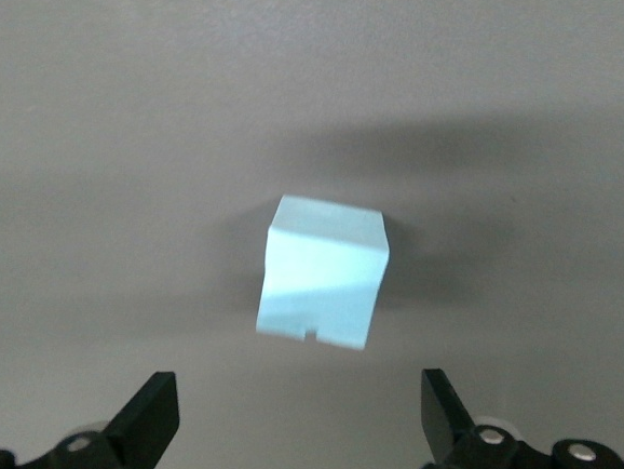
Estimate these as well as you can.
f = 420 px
Prompt: What distance is the spot at pixel x=570, y=3 from the camera at?
Response: around 20.7 cm

Prompt: Check if the spot at pixel x=437, y=272 is closer to camera than the blue block @ x=324, y=272.
Response: no

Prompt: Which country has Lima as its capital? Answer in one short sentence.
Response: Lima is the capital of Peru.

Prompt: What's the as-the-crow-flies distance from the blue block @ x=324, y=272 to the spot at pixel x=437, y=272?
Response: around 9.7 cm

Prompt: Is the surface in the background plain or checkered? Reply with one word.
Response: Plain

Prompt: Compute the depth of the spot at pixel x=444, y=220 in camera coordinates.
Response: around 25.4 cm

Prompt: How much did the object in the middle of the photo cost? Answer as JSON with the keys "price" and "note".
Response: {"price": null, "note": "The cost can't be told from the photo."}

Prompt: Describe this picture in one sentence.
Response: A pale blue block with a small notch in its lower edge sits on a plain grey surface, with two black gripper fingers at the bottom of the view.

